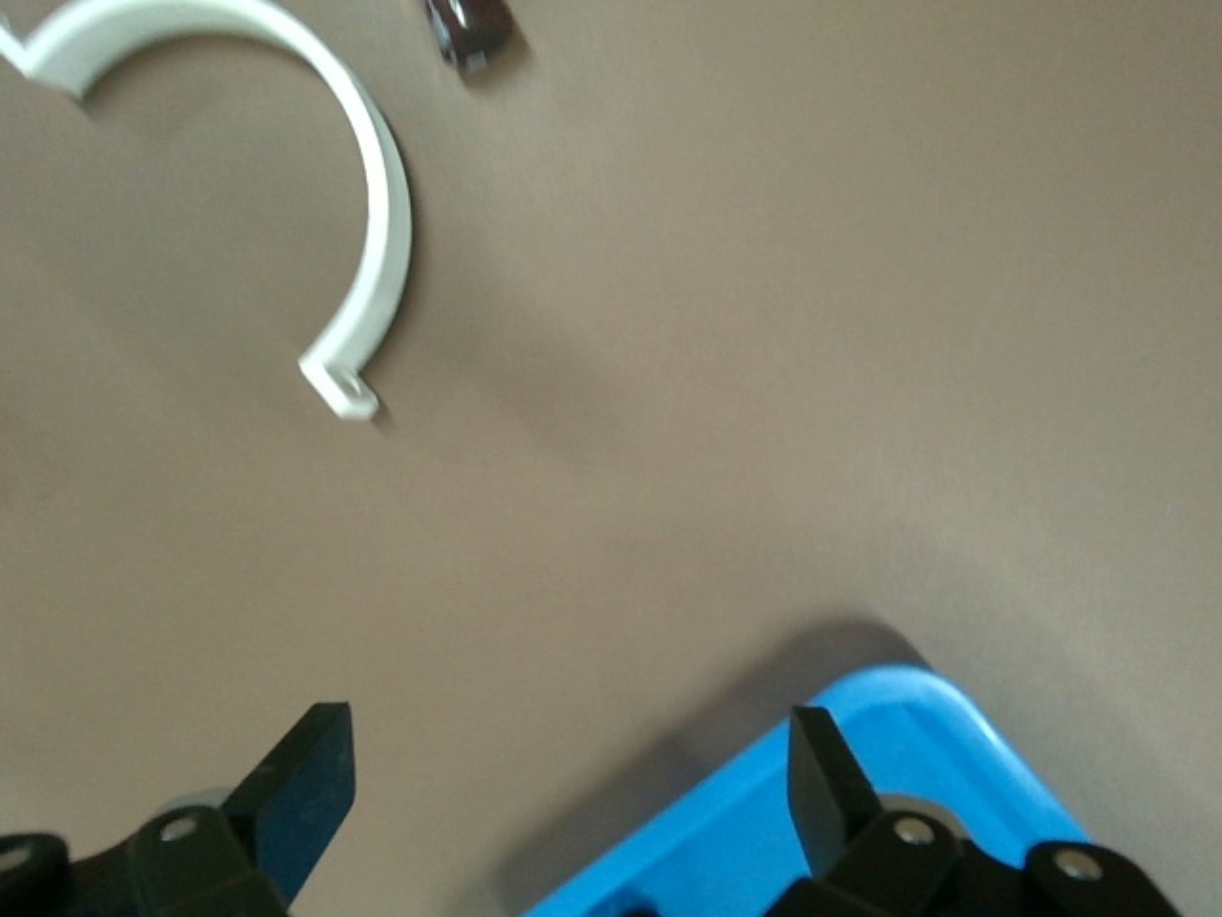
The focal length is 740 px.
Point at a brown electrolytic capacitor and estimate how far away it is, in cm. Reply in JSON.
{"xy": [472, 29], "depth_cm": 26.1}
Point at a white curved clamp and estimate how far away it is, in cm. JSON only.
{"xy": [86, 37], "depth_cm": 27.9}
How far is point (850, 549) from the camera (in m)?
0.303
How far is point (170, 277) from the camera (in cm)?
30.8
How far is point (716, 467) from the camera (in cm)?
30.2
